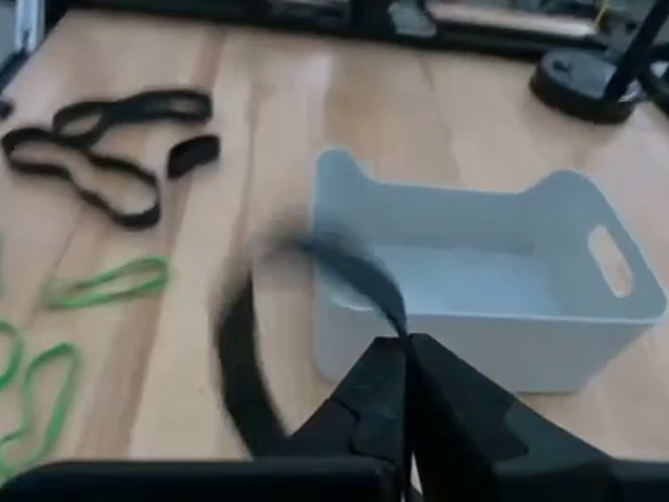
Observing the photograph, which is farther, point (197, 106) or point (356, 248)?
point (197, 106)

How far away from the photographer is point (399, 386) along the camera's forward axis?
7.8cm

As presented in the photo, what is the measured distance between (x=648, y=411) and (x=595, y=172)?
0.896 feet

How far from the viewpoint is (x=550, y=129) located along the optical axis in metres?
0.569

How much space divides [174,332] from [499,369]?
194 millimetres

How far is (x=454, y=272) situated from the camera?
38.1 centimetres

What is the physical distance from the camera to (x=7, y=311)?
315mm

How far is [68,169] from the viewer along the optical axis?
401 millimetres

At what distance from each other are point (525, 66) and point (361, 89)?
0.833 feet

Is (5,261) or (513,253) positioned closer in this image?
(5,261)

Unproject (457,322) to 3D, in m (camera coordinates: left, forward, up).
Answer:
(-0.060, 0.252, -0.035)

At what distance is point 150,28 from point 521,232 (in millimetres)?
484

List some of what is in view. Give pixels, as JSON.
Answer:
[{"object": "dark rubber band", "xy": [240, 356]}]

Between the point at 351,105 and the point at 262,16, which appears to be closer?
the point at 351,105

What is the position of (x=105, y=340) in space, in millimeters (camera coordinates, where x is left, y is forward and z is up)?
(135, 310, -53)

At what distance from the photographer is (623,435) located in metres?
0.306

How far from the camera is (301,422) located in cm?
28.9

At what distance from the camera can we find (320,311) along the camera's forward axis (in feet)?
0.887
